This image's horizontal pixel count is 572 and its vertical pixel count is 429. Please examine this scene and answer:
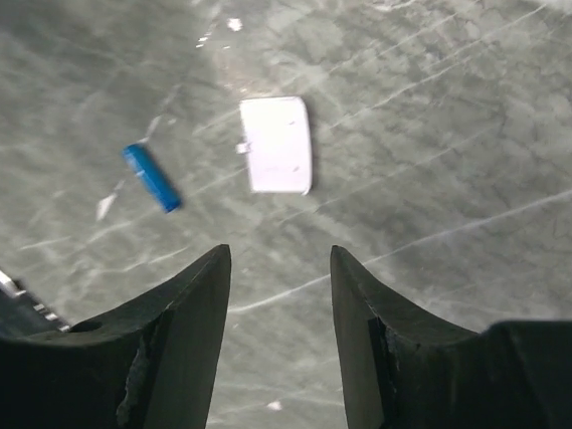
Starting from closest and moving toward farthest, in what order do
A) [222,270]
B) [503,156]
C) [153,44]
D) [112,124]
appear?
[222,270]
[503,156]
[153,44]
[112,124]

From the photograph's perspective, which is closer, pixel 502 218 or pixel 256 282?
pixel 502 218

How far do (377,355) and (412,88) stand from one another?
0.146 m

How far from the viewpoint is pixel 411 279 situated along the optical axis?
214mm

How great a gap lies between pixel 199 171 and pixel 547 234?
0.593ft

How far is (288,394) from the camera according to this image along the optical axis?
0.892ft

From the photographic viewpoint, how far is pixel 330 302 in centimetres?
23.3

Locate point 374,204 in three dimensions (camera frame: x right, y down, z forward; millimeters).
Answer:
(46, -5, 203)

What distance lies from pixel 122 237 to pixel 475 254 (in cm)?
21.1

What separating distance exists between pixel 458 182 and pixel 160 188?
158 mm

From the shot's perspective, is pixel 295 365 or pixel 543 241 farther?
pixel 295 365

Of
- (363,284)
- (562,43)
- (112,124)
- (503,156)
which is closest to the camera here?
(363,284)

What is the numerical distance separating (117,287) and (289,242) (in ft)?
0.438

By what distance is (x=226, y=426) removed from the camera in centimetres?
30.2

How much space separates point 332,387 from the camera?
25.9cm

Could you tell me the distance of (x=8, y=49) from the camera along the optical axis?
224mm

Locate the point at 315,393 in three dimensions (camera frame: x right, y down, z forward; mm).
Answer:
(19, 119, 265)

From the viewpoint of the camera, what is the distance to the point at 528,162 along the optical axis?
0.176m

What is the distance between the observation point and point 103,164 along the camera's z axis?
0.238m

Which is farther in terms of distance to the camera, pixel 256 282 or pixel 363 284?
pixel 256 282

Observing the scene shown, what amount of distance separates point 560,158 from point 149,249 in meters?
0.230

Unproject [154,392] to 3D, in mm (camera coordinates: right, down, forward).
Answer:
(-24, 33, 73)

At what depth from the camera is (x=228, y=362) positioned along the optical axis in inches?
10.82
